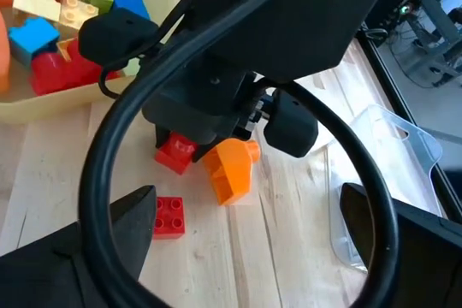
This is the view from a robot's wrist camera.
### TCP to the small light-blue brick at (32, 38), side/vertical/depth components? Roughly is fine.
Left by 0.17m / up by 0.06m / forward by 0.15m

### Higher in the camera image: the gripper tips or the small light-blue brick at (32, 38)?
The small light-blue brick at (32, 38)

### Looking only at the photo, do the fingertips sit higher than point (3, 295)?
Yes

